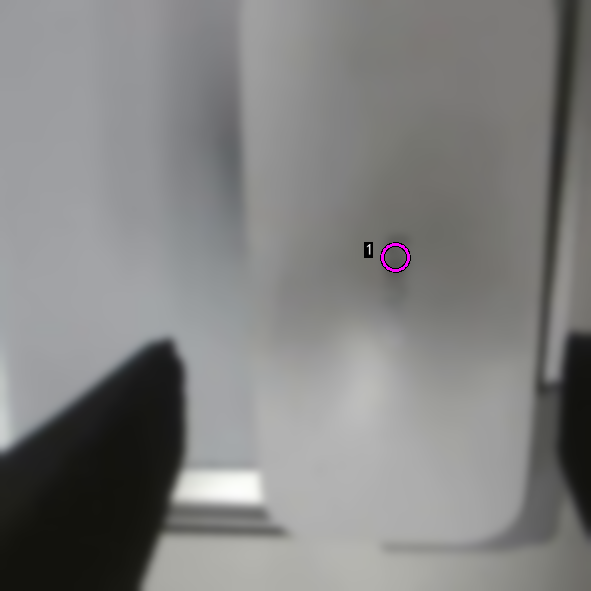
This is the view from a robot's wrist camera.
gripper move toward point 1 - 0.6 cm right; 1.1 cm up; 3.0 cm forward
